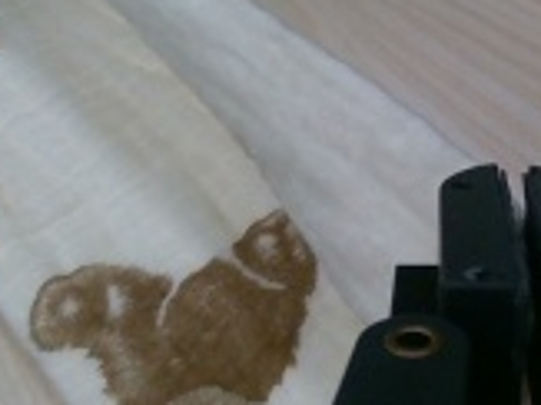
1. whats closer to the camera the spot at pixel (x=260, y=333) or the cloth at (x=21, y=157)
The spot at pixel (x=260, y=333)
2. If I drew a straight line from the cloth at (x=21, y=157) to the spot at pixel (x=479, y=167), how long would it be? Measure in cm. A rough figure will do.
16 centimetres
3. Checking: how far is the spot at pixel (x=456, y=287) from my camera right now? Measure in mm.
73 millimetres
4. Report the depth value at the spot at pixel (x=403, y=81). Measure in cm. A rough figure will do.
21 centimetres
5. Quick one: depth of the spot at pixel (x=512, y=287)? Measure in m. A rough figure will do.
0.07 metres
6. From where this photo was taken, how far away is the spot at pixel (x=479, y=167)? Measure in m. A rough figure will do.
0.10 metres
